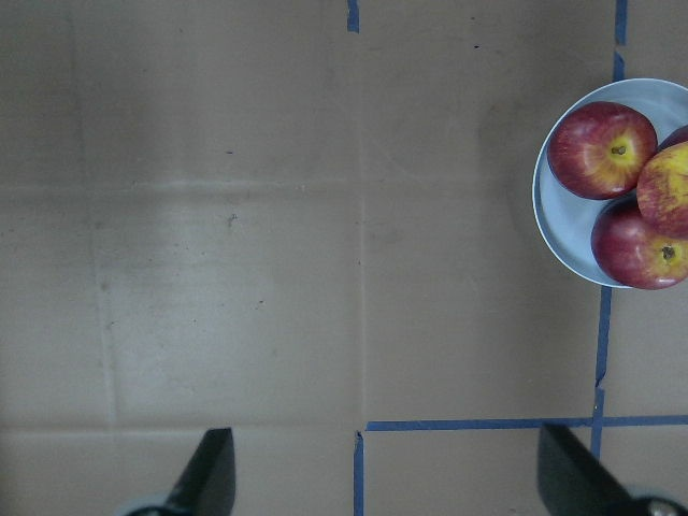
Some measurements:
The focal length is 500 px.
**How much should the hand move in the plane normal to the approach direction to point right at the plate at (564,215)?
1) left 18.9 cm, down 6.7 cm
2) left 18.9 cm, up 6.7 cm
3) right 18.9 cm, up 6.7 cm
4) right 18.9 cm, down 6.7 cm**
3

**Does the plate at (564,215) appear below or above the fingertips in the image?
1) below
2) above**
2

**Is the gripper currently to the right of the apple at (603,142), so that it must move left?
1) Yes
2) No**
2

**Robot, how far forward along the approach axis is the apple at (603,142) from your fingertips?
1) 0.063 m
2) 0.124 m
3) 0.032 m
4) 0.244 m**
4

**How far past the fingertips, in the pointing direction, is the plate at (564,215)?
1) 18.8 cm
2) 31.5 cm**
2

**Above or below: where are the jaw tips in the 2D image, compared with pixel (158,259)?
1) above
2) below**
2

